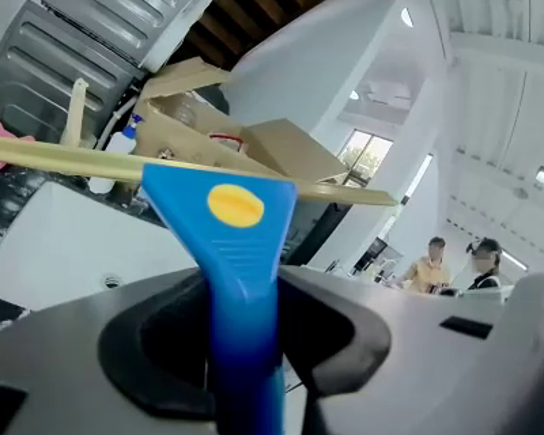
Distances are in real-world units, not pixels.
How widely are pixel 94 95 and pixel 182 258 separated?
0.612 metres

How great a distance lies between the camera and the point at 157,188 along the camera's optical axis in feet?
0.327

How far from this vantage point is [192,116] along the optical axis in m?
0.680

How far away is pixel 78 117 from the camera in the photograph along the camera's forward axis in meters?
0.262

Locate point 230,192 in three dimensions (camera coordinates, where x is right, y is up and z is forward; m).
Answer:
(-0.023, 0.014, 0.114)

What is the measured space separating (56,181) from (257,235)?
0.471m

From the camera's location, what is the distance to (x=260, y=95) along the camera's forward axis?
1.395 metres

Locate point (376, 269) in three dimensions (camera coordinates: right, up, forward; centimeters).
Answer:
(96.8, -51.1, 190.3)

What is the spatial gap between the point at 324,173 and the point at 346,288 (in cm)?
74.7

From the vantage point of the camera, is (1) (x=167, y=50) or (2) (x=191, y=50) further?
(2) (x=191, y=50)

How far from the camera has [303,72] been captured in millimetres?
1150

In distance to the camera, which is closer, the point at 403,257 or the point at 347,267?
the point at 347,267

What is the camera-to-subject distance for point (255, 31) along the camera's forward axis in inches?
55.18

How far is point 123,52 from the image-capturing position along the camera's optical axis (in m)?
0.409

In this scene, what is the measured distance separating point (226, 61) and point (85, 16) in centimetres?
191.5

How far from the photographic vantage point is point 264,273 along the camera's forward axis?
0.344ft

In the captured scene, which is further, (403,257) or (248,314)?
(403,257)

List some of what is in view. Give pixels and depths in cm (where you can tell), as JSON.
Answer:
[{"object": "blue handle", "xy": [241, 269], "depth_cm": 10.2}, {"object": "blade", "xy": [116, 167]}]
